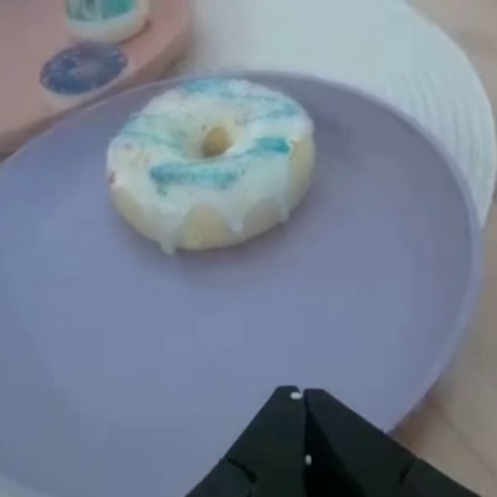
Which piece, right or left, would the blue donut @ (86, 66) land in if the picture were sliced top to bottom at a point between the white donut @ (220, 122) and the blue donut @ (86, 66)?
Answer:
Left.
Tapping the white donut @ (220, 122) on its left side as the camera sees it: will that move the white donut @ (220, 122) away from the blue donut @ (86, 66)?
Answer:
Yes.
